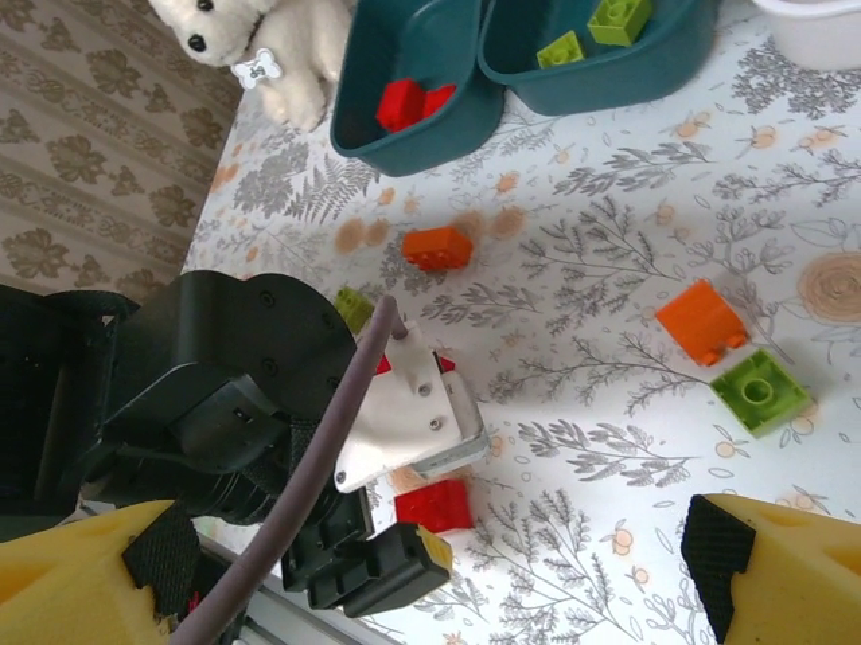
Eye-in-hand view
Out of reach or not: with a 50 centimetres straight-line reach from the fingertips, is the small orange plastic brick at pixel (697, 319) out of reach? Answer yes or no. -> no
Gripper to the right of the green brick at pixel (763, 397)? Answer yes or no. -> no
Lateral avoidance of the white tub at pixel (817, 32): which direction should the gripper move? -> left
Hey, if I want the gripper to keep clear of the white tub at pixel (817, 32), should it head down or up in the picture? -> down
